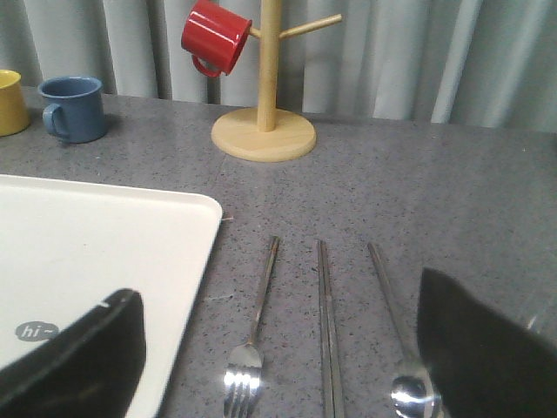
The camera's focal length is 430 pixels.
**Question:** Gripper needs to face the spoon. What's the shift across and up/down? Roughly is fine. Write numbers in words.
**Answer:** right by ninety-three millimetres / down by one hundred sixty-four millimetres

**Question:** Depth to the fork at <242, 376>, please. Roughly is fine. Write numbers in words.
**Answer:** three hundred four millimetres

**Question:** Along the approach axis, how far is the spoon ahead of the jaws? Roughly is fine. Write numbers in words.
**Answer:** one hundred thirty-eight millimetres

